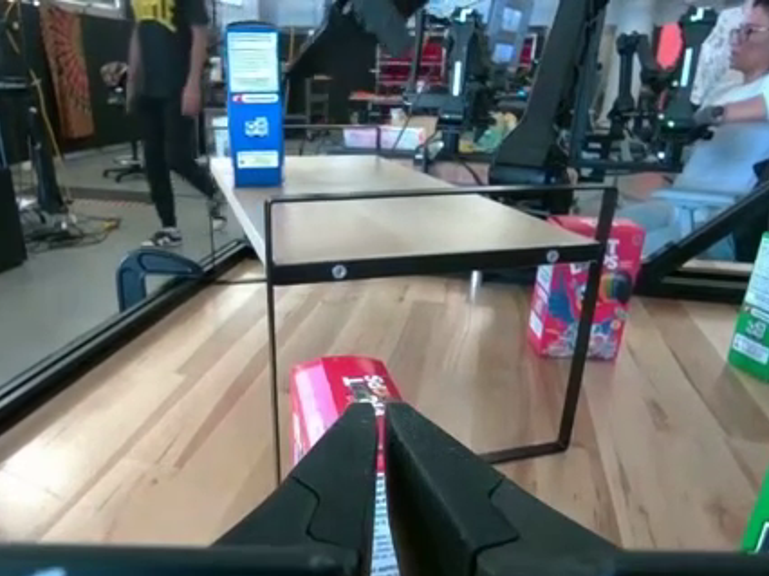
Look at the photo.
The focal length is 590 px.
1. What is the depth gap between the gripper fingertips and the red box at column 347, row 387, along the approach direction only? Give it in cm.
~11.1 cm
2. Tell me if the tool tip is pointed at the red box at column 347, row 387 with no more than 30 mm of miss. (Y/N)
N
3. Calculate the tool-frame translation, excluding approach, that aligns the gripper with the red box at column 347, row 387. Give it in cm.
0.5 cm to the left / 4.4 cm down
